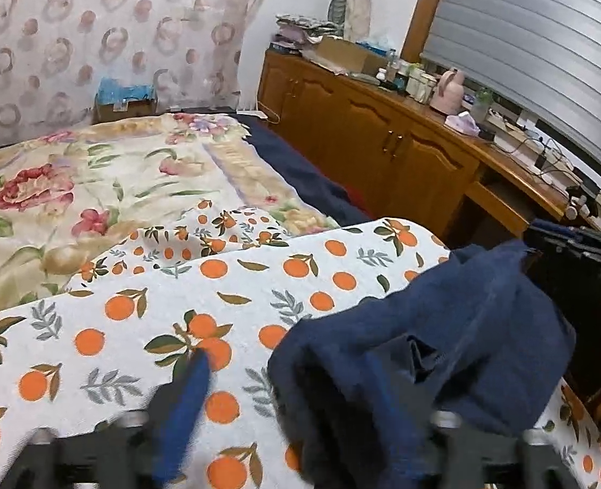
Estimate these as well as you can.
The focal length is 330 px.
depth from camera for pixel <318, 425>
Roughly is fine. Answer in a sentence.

I'd say 15 centimetres.

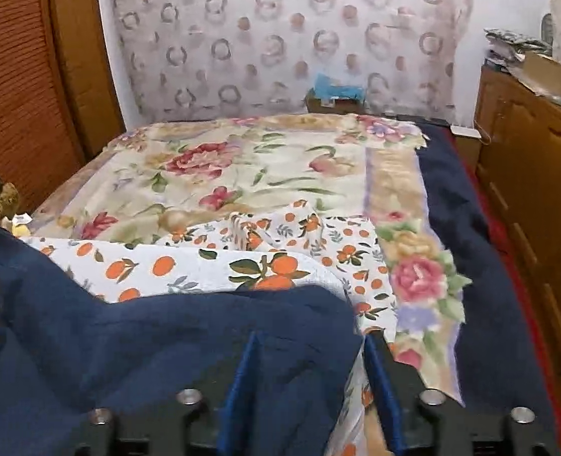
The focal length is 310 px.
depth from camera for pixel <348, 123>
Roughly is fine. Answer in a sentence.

I'd say 118 centimetres.

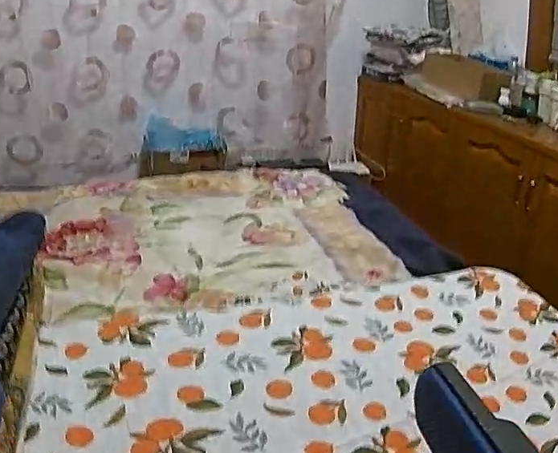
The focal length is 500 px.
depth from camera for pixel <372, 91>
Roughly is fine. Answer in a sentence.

I'd say 217 centimetres.

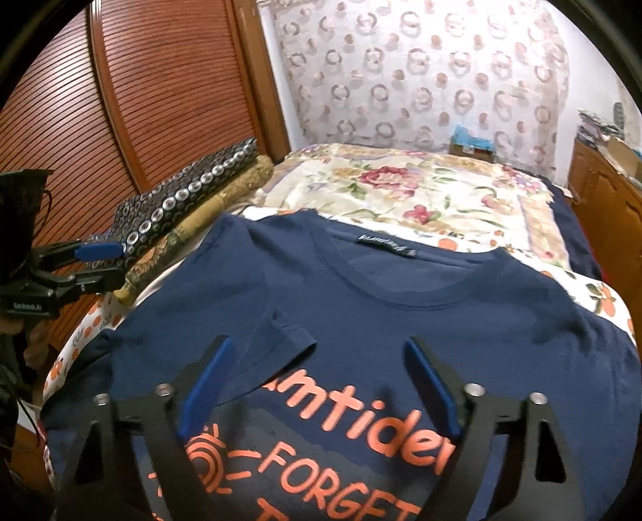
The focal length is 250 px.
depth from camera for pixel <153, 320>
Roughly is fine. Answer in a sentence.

I'd say 20 centimetres.

